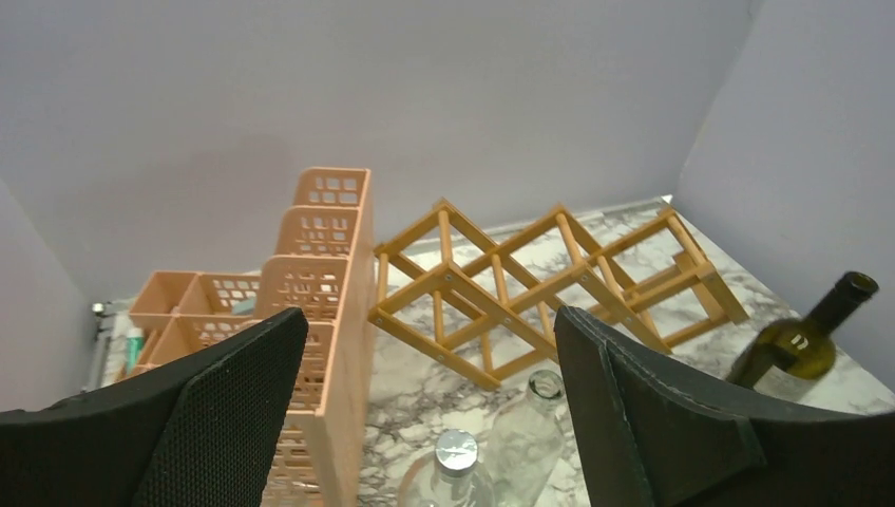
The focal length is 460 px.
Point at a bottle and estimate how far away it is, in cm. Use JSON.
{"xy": [787, 358], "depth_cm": 48.8}
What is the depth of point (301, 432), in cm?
33.3
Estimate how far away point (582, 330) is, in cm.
12.5
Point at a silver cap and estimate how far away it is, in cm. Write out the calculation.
Location: (455, 446)
Edges: (456, 430), (456, 475)
Size in pixels = 475 - 430 = 45 px
Physical size ~ 3.2 cm
Depth = focal length * physical size / size in pixels = 460 * 3.2 / 45 = 32.7 cm
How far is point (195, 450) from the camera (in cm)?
8.4
